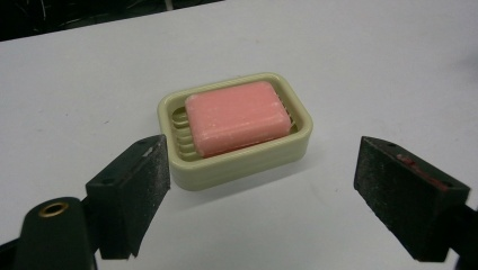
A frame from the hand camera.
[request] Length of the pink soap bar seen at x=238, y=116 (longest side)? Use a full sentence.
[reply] End to end, the pink soap bar seen at x=238, y=116 spans about 0.073 meters.
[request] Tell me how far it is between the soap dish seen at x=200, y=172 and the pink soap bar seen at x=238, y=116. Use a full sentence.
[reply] Between the soap dish seen at x=200, y=172 and the pink soap bar seen at x=238, y=116, the distance is 0.051 meters.
